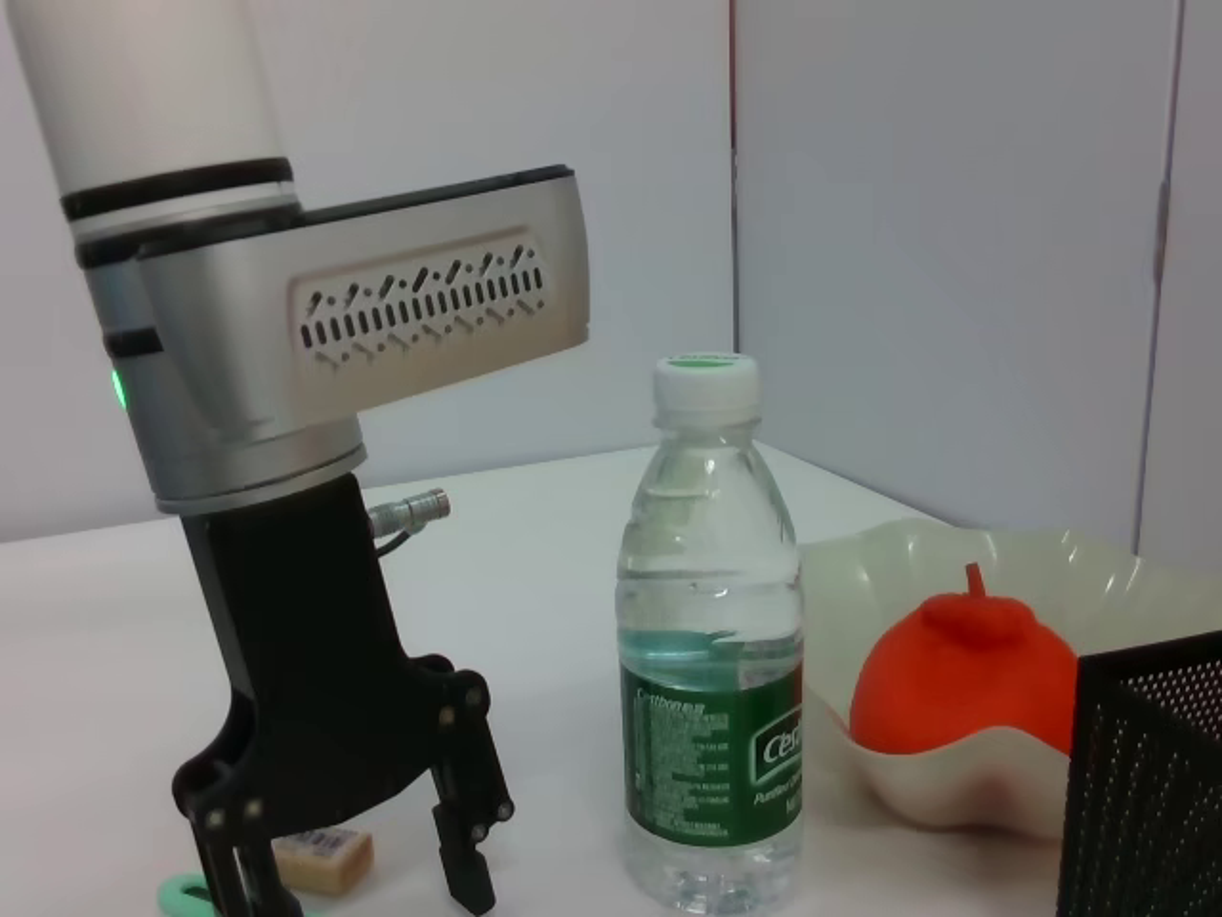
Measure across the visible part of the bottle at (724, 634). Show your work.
Physical size ≈ 5.7 cm
Endpoints: (618, 639), (801, 632)
Size in pixels = √((801 − 618)² + (639 − 632)²) = 183 px
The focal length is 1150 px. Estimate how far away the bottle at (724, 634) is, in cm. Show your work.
Depth = focal length × physical size / size in pixels = 1150 × 5.7 / 183 = 35.8 cm
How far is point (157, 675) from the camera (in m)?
0.563
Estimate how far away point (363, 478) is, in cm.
86.2
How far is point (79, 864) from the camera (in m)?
0.415
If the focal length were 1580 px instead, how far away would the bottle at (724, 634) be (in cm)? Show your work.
Depth = focal length × physical size / size in pixels = 1580 × 5.7 / 183 = 49.2 cm
